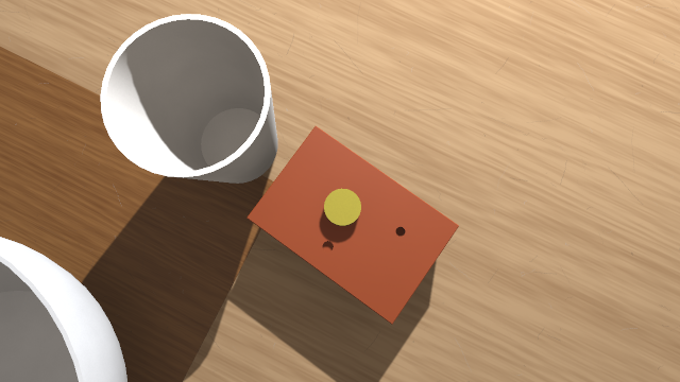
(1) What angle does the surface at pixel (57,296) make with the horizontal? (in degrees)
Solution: 88
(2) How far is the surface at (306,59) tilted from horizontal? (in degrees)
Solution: 0
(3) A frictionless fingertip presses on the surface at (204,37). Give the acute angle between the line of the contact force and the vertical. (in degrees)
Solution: 83
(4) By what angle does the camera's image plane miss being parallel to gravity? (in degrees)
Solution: 82
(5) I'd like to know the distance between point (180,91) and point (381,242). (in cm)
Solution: 16.2
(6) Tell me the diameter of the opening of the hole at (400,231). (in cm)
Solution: 0.6
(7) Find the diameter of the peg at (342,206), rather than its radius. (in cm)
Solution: 2.3
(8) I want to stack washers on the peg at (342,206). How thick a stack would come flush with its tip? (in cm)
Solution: 0.9
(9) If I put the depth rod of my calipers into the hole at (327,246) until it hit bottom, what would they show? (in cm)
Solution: 0.3
